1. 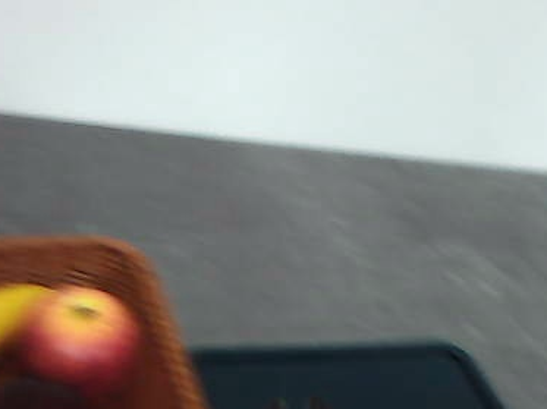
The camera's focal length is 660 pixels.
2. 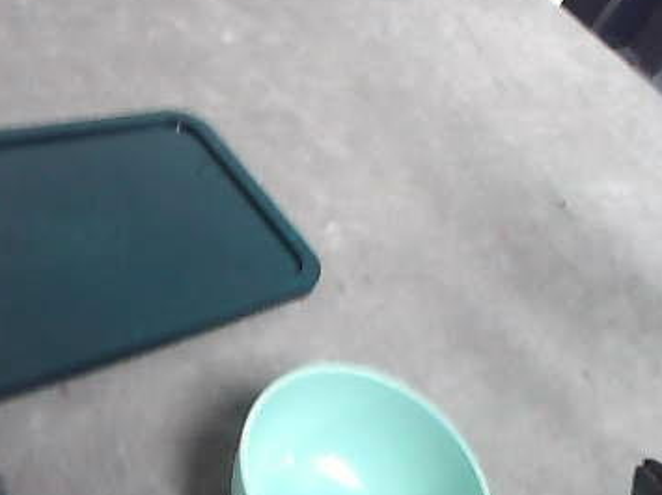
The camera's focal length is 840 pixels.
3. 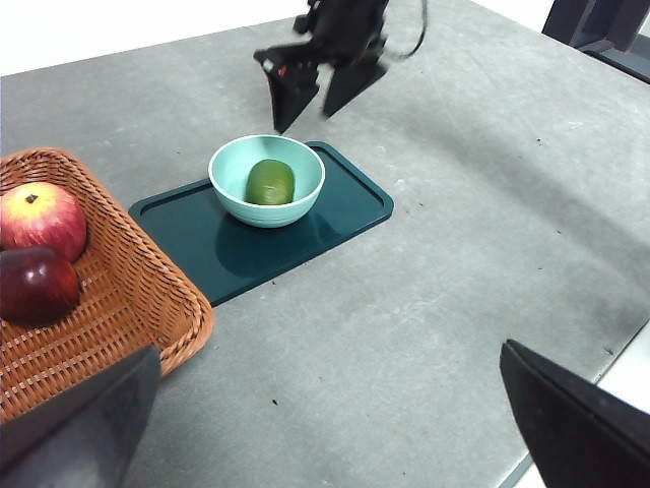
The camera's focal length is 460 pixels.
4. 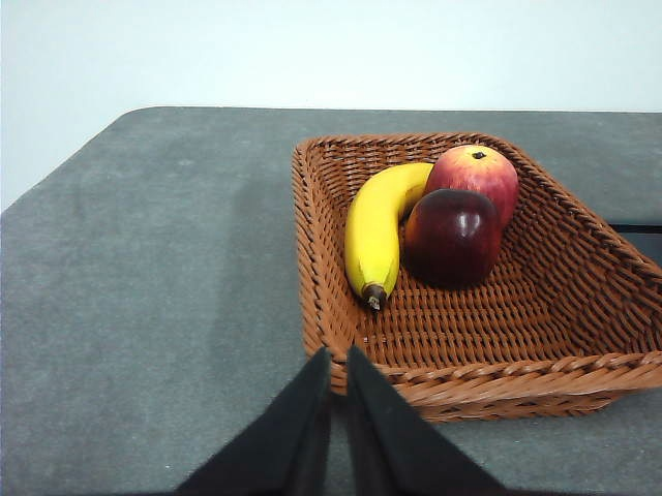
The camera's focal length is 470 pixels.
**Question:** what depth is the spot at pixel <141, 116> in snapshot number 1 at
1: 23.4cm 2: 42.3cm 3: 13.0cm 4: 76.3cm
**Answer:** 4

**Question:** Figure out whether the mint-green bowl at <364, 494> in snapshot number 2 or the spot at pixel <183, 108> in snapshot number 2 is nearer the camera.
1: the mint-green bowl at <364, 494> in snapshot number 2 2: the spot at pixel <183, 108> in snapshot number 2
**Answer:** 1

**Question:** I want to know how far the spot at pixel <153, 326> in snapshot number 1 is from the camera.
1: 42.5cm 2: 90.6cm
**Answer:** 1

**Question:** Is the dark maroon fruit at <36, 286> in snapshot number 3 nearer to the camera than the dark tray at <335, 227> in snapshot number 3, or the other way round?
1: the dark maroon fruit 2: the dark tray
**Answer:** 1

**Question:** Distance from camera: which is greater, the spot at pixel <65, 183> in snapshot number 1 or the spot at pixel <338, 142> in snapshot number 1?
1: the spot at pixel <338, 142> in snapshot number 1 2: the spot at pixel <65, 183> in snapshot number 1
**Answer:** 1

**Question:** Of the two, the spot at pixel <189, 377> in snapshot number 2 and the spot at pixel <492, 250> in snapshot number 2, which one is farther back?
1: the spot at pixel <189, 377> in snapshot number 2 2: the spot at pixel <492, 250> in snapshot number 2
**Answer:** 2

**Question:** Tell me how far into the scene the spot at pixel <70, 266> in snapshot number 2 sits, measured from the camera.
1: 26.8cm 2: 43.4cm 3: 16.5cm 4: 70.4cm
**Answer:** 2

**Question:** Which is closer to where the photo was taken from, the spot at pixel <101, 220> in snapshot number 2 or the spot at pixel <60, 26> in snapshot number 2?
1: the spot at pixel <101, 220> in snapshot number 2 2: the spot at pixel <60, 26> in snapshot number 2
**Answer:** 1

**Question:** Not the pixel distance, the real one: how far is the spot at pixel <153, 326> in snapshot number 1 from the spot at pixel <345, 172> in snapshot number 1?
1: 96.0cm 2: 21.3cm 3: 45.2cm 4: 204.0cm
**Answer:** 3

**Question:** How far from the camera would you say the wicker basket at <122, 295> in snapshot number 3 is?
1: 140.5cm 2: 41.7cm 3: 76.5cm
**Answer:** 2

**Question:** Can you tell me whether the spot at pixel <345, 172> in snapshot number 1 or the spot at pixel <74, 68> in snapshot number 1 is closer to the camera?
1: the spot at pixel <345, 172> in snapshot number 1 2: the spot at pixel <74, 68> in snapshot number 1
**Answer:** 2

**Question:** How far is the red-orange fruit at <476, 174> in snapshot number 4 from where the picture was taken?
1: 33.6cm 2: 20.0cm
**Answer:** 1

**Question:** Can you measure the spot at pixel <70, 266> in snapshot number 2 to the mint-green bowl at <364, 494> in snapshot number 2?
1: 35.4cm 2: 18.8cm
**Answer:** 2

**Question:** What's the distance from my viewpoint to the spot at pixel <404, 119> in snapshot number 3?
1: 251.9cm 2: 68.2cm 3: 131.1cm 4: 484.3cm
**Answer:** 2

